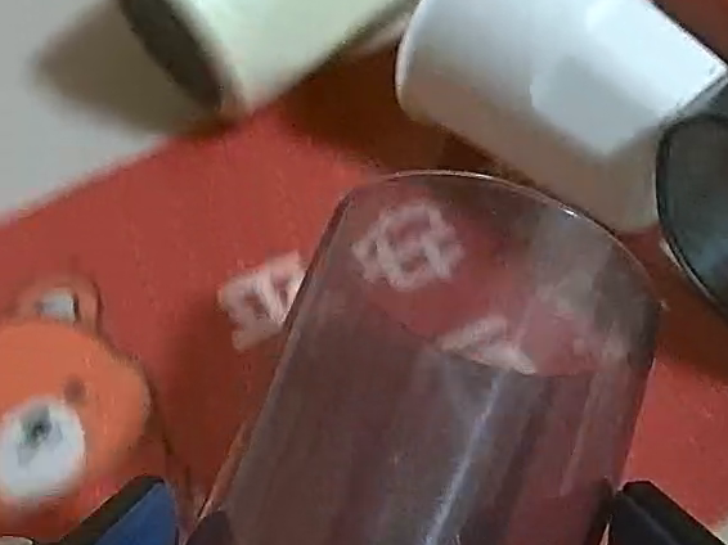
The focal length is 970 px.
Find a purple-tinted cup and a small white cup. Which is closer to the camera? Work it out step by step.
Purple-tinted cup: pixel (398, 540), depth ≈ 12.2 cm
Small white cup: pixel (534, 53), depth ≈ 20.9 cm
Comparison: 12.2 < 20.9
Answer: purple-tinted cup
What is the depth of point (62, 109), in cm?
29.6
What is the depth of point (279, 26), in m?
0.241
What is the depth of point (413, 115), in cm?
24.6
